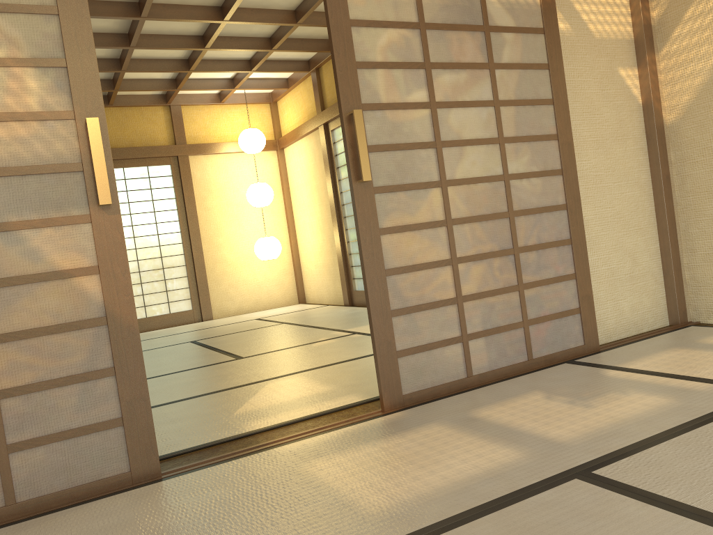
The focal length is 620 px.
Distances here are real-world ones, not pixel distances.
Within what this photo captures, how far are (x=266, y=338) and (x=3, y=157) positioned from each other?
3.68 metres

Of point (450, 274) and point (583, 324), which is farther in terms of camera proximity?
point (583, 324)

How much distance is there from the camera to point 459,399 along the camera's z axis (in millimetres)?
2675

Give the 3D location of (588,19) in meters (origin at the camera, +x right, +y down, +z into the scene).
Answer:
(1.30, -1.38, 3.44)

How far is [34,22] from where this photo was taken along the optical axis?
82.5 inches

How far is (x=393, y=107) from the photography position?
2.73 metres

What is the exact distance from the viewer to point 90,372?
2134 millimetres

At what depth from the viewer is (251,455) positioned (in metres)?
2.31

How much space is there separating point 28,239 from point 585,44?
2964mm

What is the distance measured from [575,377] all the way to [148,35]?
204 inches

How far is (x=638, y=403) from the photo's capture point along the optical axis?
7.47 ft

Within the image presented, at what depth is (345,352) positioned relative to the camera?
4275mm

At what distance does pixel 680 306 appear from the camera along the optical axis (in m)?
3.62

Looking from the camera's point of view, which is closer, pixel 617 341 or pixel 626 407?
pixel 626 407

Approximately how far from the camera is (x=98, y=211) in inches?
85.0

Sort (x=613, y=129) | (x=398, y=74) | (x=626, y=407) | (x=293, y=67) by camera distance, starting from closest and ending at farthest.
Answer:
(x=626, y=407), (x=398, y=74), (x=613, y=129), (x=293, y=67)

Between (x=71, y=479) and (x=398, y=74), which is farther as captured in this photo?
(x=398, y=74)

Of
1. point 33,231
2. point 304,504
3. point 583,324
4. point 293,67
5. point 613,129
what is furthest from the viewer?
point 293,67

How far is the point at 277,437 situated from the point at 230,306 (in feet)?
20.0

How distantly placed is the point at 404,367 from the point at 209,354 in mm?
2792

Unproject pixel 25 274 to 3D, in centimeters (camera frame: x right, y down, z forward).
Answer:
(-110, 2, 206)

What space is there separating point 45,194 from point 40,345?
0.51 metres

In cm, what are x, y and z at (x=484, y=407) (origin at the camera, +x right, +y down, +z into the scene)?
(52, 57, 250)
